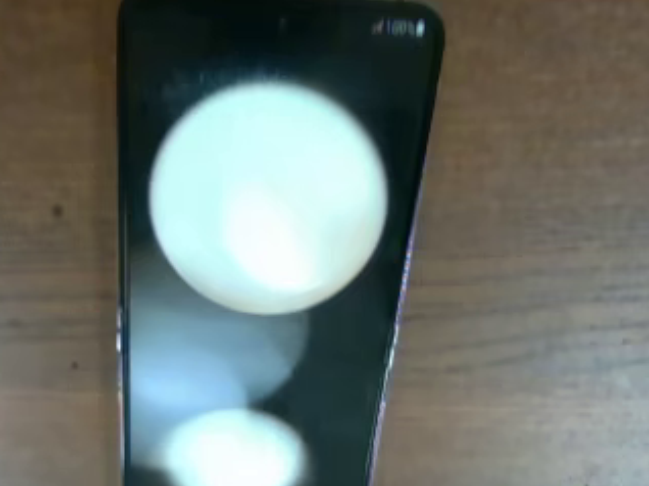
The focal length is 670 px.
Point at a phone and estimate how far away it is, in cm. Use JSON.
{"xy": [278, 74], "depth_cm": 14.6}
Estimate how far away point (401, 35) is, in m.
0.143
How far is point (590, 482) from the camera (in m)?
0.198
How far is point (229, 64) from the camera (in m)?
0.145
